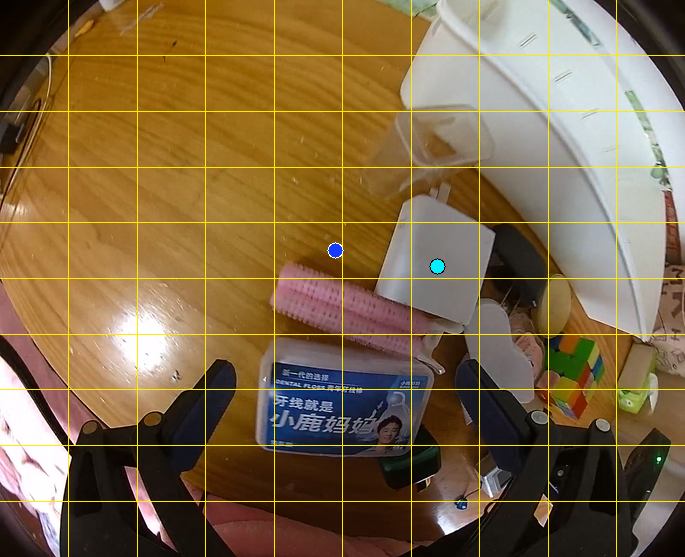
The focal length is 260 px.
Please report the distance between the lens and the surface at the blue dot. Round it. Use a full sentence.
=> The camera sees the surface at the blue dot at a depth of 0.15 meters.
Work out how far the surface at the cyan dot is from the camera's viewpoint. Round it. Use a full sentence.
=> From the viewpoint of this photo, the surface at the cyan dot is 0.12 meters away.
